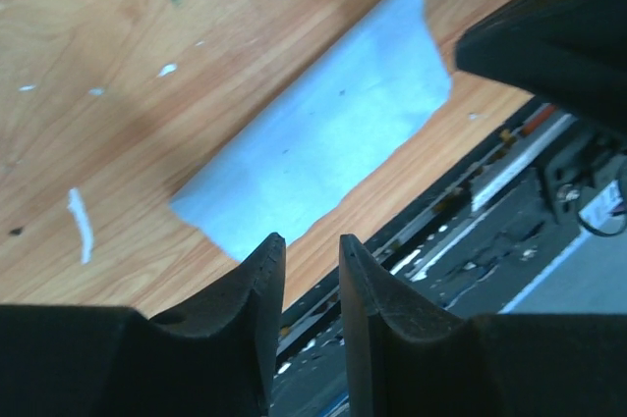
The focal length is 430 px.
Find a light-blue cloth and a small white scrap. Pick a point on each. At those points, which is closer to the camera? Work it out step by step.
Light-blue cloth: pixel (365, 97), depth ≈ 20.0 cm
Small white scrap: pixel (75, 200), depth ≈ 16.4 cm
Comparison: 16.4 < 20.0
Closer: small white scrap
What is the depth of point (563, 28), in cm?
13.0
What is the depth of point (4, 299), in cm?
16.7
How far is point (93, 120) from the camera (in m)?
0.155
